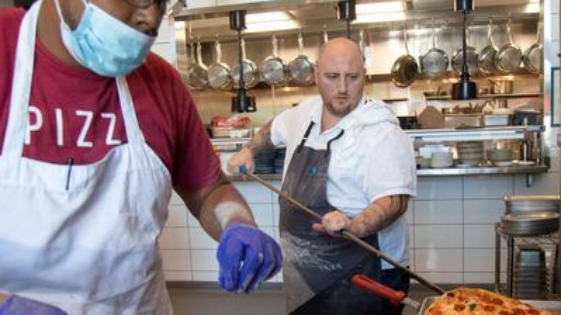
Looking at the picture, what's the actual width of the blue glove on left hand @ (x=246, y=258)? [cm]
approx. 11 centimeters

